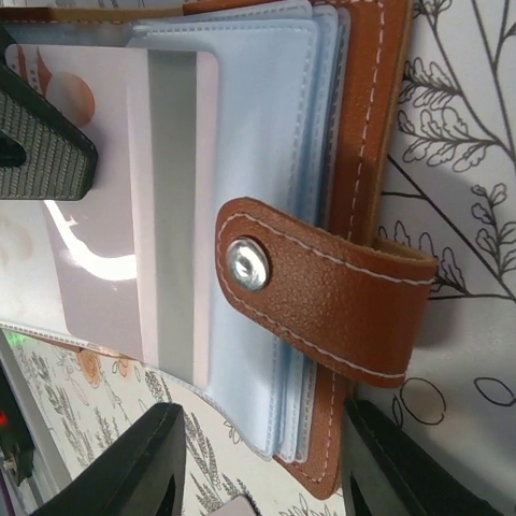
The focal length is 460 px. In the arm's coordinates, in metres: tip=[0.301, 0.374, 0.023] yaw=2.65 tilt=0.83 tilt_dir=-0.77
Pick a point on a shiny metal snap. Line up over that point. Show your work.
Shiny metal snap: at (245, 257)
Where the gripper would land: (291, 413)
Offset right in the picture ≈ 0.003 m
Offset up in the picture ≈ 0.038 m
Picture right, in the arm's axes = (cos(yaw), sin(yaw)) = (cos(2.65), sin(2.65)) = (-0.882, 0.472)
Picture up, in the arm's axes = (-sin(yaw), cos(yaw)) = (-0.472, -0.882)
Move = offset right × picture right + offset up × picture up = 0.003 × (-0.882, 0.472) + 0.038 × (-0.472, -0.882) = (-0.021, -0.032) m
Target = tip + move = (0.301, 0.374) + (-0.021, -0.032) = (0.280, 0.342) m
Distance to move = √((-0.021)² + (-0.032)²) = 0.038 m
Already lined up (within 0.02 m)? 0.038 ≥ 0.02, so no
